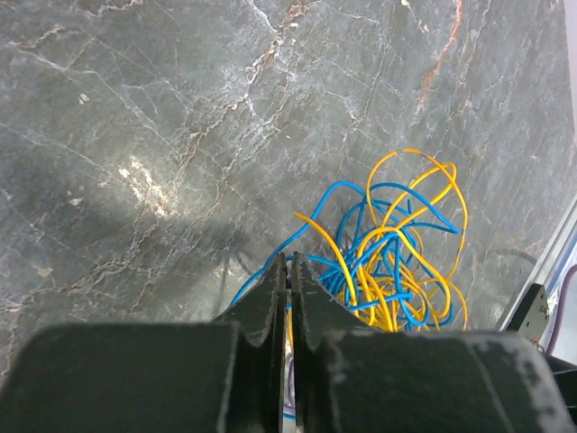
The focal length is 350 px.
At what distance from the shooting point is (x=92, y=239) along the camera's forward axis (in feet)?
0.411

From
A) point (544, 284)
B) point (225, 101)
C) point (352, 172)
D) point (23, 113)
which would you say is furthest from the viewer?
point (544, 284)

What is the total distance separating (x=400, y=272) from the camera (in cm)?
22.7

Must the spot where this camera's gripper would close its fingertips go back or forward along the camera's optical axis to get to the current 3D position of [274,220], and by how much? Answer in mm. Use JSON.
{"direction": "forward", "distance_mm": 22}

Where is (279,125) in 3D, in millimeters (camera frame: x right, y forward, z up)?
(-7, 165, 43)

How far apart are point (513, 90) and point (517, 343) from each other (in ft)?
1.116

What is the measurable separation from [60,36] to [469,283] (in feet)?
1.049

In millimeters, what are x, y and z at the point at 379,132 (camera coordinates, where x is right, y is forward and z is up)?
(50, 208, 50)

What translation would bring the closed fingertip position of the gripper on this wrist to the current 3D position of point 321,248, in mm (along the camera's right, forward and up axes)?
(17, 44, 3)

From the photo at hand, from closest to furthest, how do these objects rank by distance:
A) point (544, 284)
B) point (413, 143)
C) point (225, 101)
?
point (225, 101) < point (413, 143) < point (544, 284)

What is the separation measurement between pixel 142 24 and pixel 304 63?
0.241 ft

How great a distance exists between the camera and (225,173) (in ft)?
0.501

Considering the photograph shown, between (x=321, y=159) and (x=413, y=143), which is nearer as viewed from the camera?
(x=321, y=159)

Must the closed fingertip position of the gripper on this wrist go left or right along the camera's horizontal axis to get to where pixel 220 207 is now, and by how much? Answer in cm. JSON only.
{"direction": "left", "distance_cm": 3.0}

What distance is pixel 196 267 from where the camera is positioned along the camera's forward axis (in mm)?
151

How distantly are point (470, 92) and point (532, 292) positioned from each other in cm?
25.9

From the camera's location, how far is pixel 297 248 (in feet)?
0.599

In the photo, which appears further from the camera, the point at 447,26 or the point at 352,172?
the point at 447,26

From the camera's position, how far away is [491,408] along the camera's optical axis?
2.9 centimetres

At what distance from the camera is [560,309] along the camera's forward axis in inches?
18.57

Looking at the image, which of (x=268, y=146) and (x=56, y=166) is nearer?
(x=56, y=166)

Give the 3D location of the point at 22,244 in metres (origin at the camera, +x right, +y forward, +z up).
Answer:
(-0.088, 0.113, -0.009)

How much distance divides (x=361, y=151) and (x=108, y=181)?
131 millimetres

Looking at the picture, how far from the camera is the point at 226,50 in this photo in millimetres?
145

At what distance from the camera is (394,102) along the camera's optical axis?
21.2cm

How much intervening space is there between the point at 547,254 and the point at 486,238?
0.552ft

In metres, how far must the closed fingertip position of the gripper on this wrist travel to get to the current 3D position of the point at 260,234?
0.026
